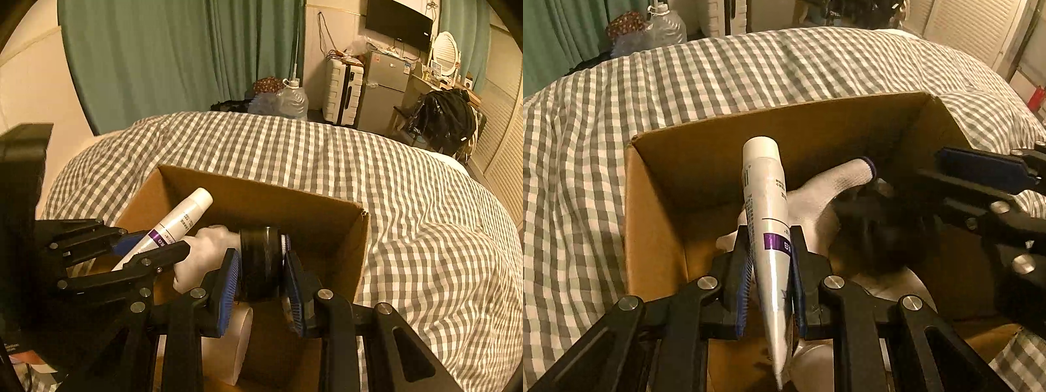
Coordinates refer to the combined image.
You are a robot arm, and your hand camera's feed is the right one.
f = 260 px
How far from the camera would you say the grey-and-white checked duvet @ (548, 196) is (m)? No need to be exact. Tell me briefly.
Estimated at 0.17 m.
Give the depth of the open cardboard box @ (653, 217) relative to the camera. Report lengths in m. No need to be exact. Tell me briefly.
That's 0.14 m.
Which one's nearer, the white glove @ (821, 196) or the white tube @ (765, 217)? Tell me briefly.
The white tube is closest.
